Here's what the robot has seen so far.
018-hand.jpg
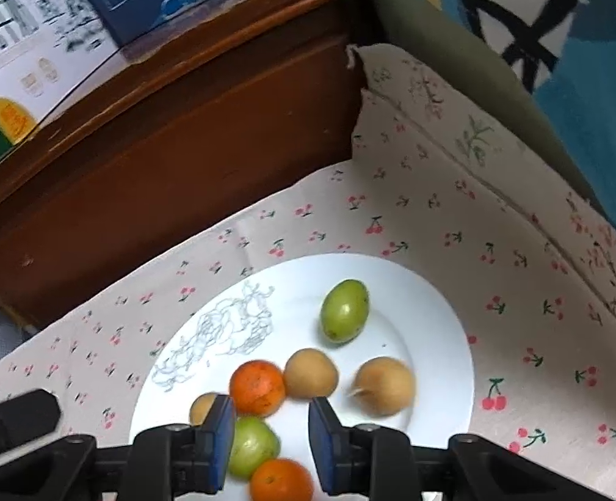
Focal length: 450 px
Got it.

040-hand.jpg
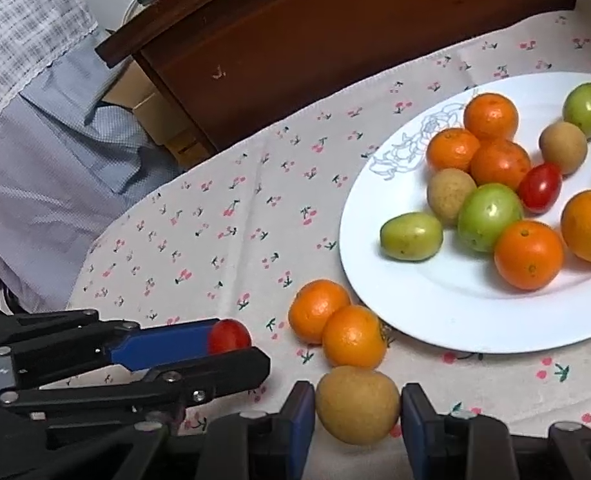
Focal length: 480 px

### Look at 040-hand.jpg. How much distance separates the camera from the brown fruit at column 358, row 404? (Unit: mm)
136 mm.

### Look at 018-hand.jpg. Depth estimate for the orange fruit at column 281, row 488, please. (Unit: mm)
181 mm.

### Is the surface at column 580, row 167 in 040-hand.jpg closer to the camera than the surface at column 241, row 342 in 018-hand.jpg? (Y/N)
Y.

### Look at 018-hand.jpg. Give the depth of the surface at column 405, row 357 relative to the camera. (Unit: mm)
231 mm.

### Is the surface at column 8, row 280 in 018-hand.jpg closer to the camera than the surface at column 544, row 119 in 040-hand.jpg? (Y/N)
N.

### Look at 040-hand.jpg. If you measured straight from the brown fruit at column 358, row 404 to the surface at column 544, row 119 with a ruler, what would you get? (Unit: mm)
219 mm.

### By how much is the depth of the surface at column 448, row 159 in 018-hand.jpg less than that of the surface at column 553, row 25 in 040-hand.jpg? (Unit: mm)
56 mm.

